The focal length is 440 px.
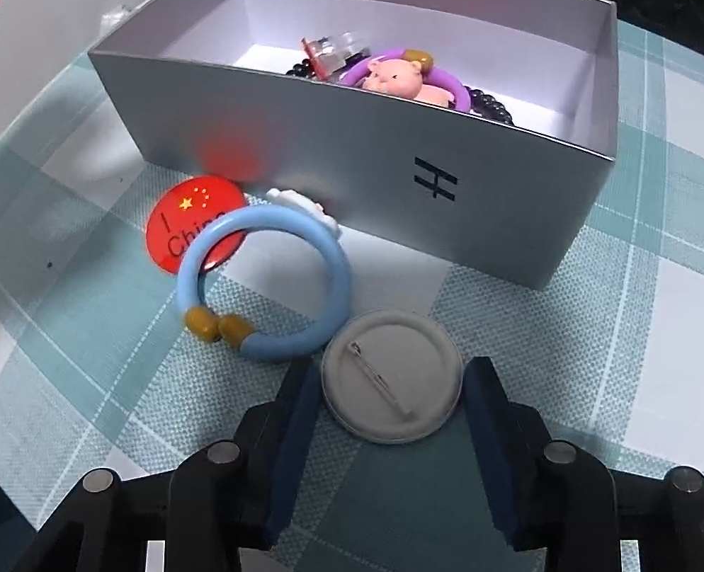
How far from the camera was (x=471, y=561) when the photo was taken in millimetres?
101

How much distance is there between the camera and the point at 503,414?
90mm

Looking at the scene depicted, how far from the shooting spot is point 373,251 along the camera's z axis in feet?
0.49

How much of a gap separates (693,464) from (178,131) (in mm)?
215

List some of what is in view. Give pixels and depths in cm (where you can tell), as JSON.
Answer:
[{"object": "white pin badge", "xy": [393, 376], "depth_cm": 12.5}, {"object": "grey box", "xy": [383, 180], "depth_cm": 12.2}, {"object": "blue bangle", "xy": [263, 285]}, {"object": "red badge", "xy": [186, 218], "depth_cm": 15.5}, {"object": "teal checked cloth", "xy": [667, 330], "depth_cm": 12.2}]

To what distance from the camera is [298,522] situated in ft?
0.36

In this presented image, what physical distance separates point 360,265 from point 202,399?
0.07m

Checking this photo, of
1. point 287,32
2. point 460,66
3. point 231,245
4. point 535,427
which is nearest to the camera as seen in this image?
point 535,427

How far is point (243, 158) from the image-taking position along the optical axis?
144mm

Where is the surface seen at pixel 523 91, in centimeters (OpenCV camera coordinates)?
(7.6, -8.7, 17.1)

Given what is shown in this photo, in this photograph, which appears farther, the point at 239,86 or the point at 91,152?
the point at 91,152

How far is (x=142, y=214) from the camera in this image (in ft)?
0.55

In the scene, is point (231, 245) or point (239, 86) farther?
point (231, 245)

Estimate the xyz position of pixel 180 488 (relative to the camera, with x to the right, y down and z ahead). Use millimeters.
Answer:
(-32, 37, 69)

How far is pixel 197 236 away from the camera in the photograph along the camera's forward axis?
151mm

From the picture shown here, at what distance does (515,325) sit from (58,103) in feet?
0.94

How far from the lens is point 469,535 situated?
0.10 m

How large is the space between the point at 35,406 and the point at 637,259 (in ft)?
0.77
